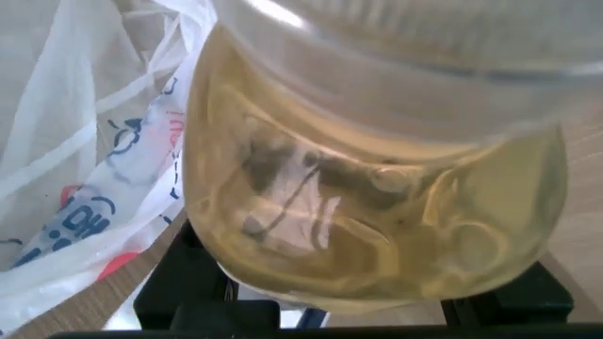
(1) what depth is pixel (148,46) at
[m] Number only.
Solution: 0.231
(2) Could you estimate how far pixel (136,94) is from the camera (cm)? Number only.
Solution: 21.9
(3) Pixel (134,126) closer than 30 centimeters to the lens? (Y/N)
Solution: Y
